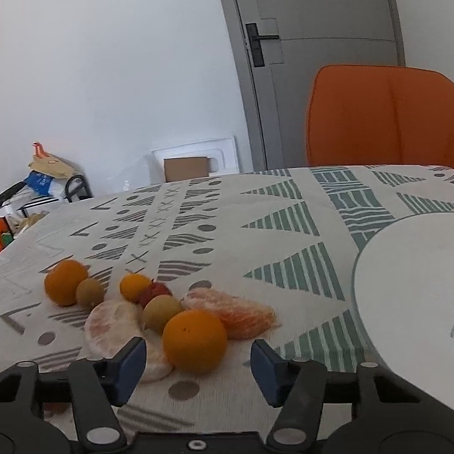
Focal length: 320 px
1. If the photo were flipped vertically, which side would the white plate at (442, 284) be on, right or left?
right
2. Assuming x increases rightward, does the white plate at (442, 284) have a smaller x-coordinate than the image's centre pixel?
no
